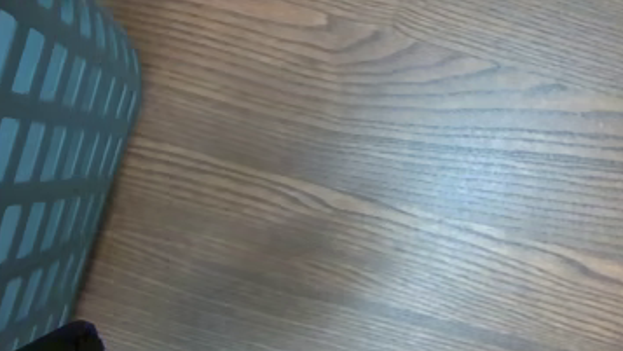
The spot at pixel (290, 75) is how far from the camera?
41.7 cm

need distance the spot at pixel (426, 247) to the spot at pixel (245, 206)
13.4 cm

Is the spot at pixel (149, 165) nearer the camera than the spot at pixel (81, 55) is?
no

How far does the camera sit from the spot at pixel (245, 206)?
41.8 cm

Camera distance of the spot at pixel (547, 203)?
40.2 cm

what is distance of the spot at pixel (426, 247) to the camera
40.8 cm

How far does the spot at pixel (369, 58) lie from the point of view of this shot?
41.3 cm

